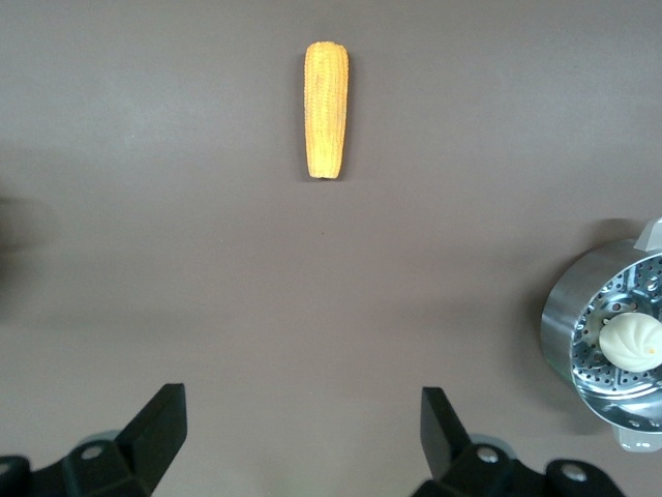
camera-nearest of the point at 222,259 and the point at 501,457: The point at 501,457
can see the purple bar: No
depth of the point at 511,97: 20 inches
